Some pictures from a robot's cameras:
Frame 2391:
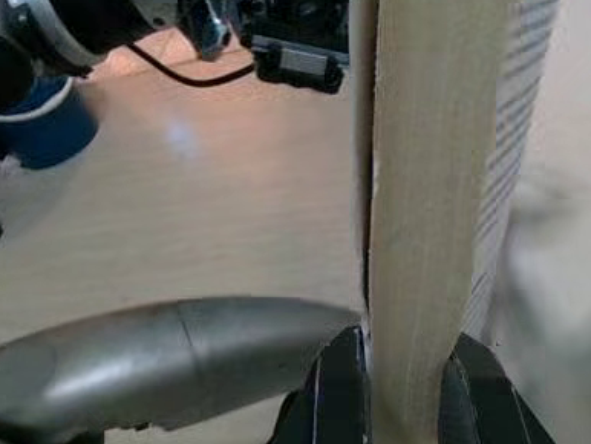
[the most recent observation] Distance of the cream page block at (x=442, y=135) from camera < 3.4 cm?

no

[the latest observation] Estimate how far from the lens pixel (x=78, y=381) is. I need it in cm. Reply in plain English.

Roughly 46 cm from the viewpoint.

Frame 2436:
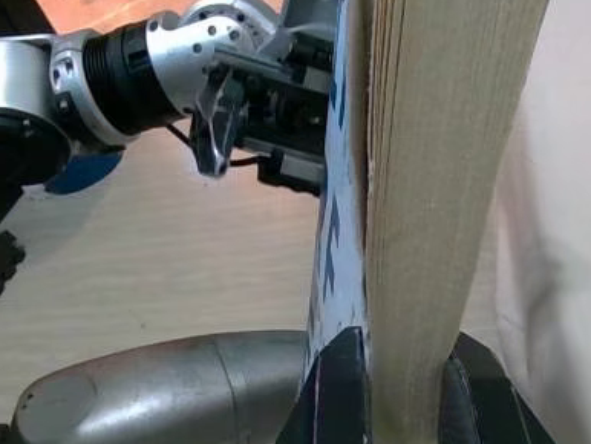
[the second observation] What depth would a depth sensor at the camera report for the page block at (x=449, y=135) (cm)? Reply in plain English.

The depth is 8 cm.

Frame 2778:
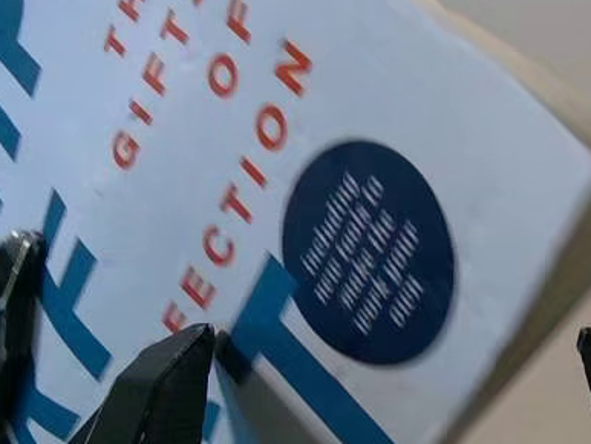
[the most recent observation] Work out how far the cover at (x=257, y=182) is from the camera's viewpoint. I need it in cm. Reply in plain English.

Roughly 10 cm.

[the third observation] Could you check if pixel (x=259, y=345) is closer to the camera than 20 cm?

yes

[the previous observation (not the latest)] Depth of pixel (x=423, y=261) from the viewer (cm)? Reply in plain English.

Close to 8 cm.

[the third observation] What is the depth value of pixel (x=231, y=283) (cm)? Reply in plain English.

About 11 cm from the camera.

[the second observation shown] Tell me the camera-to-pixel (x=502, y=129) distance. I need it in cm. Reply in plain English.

Depth: 8 cm.

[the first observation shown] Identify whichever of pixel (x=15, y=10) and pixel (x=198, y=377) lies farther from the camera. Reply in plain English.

Pixel (x=198, y=377) is further.

